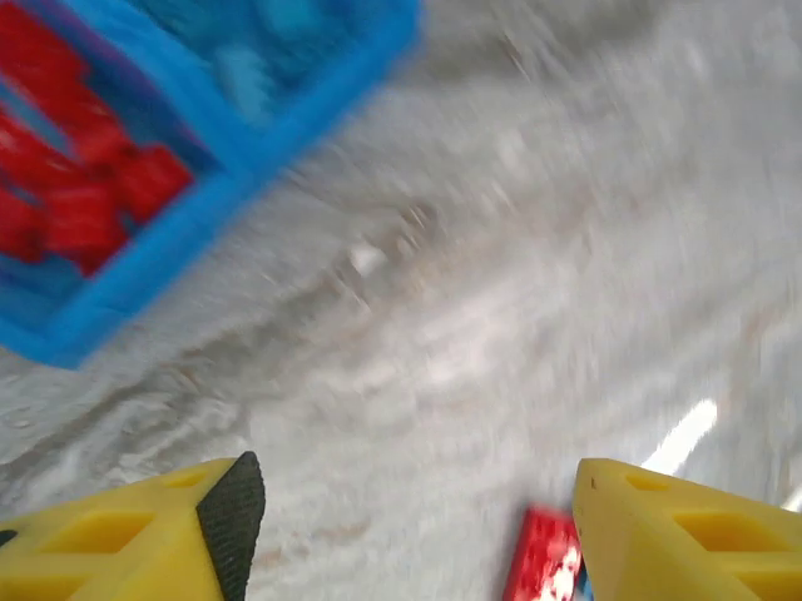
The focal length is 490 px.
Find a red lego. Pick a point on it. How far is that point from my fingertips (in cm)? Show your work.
Where the fingertips would meet: at (413, 486), depth ≈ 9.3 cm
Red lego: at (23, 219), depth ≈ 29.1 cm
Forward = object depth - fingertip depth = 29.1 - 9.3 = 19.8 cm
Right of the fingertips ≈ -23.1 cm
Down from the fingertips ≈ -8.4 cm
Straight-line distance = sqrt(forward^2 + right^2 + down^2) = sqrt(19.8^2 + (-23.1)^2 + (-8.4)^2) = 31.6 cm
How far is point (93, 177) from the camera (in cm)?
30.7
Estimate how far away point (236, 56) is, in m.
0.325
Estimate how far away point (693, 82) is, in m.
0.373
